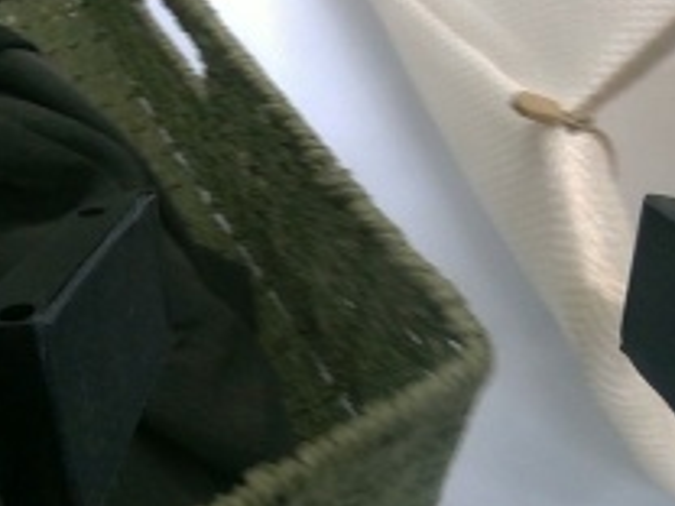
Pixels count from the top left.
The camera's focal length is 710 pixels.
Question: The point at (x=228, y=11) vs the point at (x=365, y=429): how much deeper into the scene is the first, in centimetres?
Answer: 27.9

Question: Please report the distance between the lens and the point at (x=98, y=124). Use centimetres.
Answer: 19.8

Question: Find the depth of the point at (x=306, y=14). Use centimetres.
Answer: 42.2

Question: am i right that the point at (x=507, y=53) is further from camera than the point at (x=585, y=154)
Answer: yes

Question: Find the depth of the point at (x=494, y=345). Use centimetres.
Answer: 29.1

